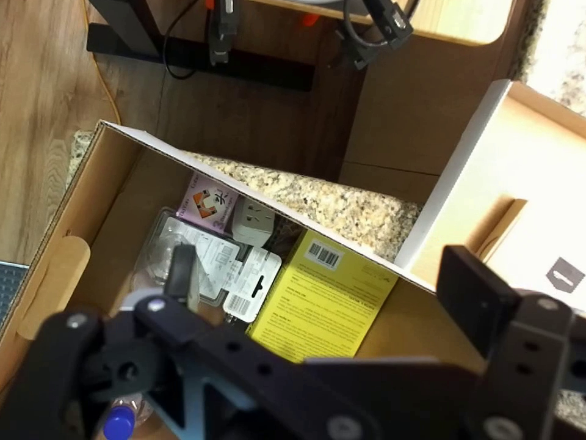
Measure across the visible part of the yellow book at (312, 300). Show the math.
Real size: about 14.2 cm
Opposite edges: (277, 280), (366, 331)
Apparent size = sqrt((366 - 277)^2 + (331 - 280)^2) = 103 px
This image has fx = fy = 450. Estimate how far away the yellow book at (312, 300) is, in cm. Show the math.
Depth = focal length * real size / apparent size = 450 * 14.2 / 103 = 62.0 cm
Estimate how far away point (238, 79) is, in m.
1.421
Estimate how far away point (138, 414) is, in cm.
50.5
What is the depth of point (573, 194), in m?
0.636
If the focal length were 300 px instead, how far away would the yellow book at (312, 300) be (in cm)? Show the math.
Depth = focal length * real size / apparent size = 300 * 14.2 / 103 = 41.4 cm
